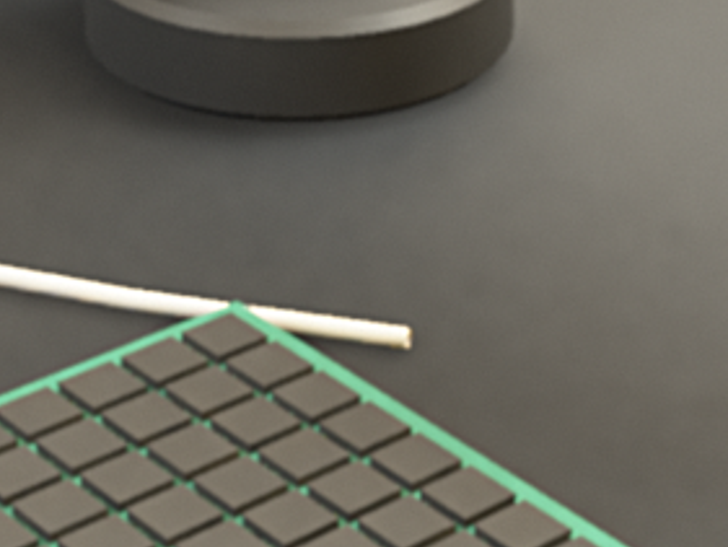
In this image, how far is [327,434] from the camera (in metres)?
0.64

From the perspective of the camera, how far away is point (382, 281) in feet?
2.41

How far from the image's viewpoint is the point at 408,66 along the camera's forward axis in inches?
32.32

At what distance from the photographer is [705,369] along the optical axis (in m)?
0.69

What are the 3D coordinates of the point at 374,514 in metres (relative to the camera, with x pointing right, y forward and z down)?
(0.002, 0.606, 0.056)

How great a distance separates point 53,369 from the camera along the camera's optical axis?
0.70 m

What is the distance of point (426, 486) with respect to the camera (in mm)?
621

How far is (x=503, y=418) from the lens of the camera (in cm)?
67.3

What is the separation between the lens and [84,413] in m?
0.65

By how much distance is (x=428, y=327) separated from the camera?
713mm
